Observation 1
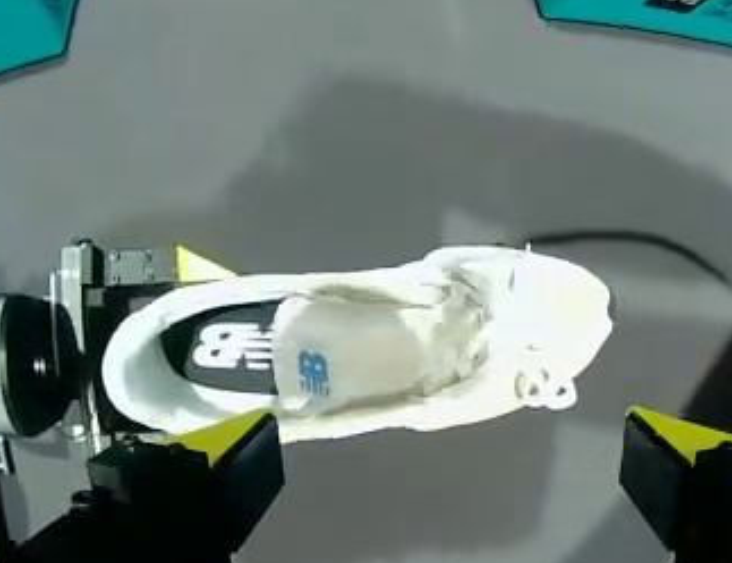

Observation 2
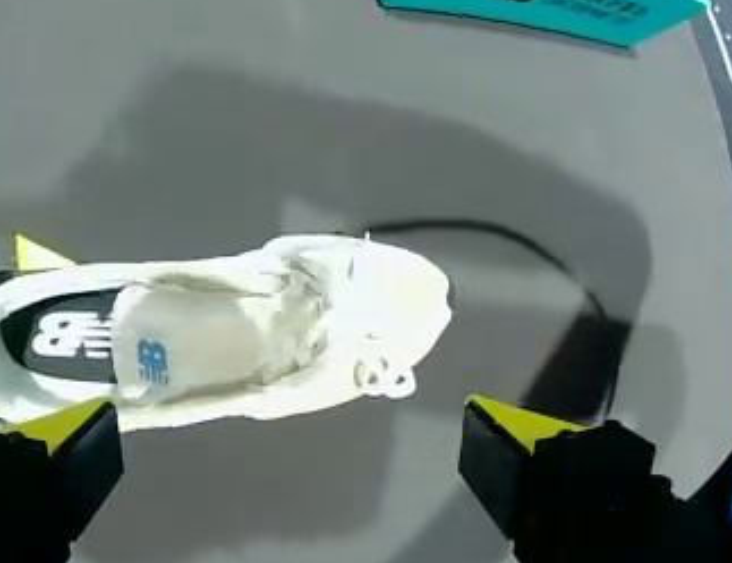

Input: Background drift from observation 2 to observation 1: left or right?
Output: Right.
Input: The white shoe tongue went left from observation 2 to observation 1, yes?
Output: No.
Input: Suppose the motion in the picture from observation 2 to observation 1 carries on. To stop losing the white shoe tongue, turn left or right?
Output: Right.
